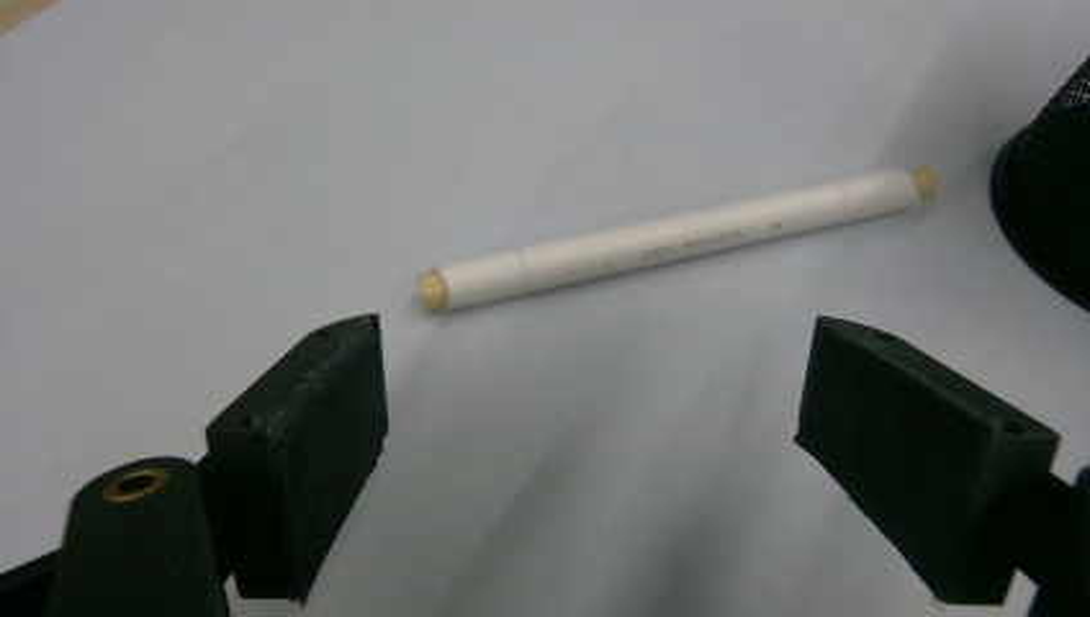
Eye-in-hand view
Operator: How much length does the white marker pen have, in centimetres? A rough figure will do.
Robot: 15
